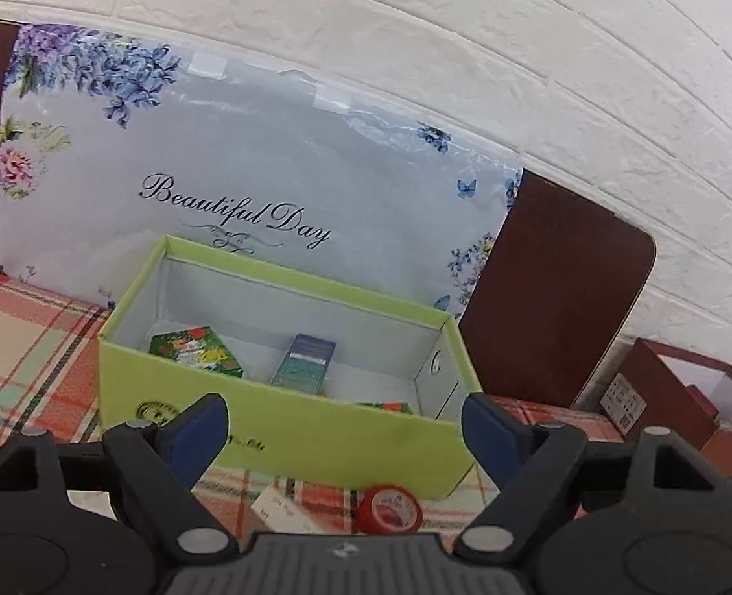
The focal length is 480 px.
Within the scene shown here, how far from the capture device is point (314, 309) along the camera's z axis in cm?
44.2

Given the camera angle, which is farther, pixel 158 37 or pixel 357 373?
pixel 357 373

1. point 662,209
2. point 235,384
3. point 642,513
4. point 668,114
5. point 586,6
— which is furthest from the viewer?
point 662,209

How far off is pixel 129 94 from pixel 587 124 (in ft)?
1.40

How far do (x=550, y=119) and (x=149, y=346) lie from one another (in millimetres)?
427

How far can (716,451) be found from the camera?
0.42 metres

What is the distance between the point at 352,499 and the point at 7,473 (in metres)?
0.30

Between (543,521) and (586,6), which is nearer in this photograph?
(543,521)

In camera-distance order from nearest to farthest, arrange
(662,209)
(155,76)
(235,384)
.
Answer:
(235,384) < (155,76) < (662,209)

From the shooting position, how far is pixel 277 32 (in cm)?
35.6

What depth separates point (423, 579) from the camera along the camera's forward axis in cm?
5.4

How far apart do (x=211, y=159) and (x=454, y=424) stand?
0.931ft

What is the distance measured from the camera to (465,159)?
408 mm

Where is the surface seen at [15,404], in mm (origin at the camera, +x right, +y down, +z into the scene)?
(-259, 82, 284)

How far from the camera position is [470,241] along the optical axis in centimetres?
44.6

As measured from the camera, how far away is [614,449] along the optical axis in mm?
90

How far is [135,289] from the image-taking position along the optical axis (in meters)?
0.32

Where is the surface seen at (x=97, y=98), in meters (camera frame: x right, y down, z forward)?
(-0.226, -0.167, 0.336)

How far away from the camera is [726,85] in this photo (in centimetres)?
41.1

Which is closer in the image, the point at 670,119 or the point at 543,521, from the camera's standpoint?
the point at 543,521

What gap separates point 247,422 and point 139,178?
0.760 feet

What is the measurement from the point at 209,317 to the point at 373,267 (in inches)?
6.33

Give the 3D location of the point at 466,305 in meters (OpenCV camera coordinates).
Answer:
(0.102, 0.008, 0.481)
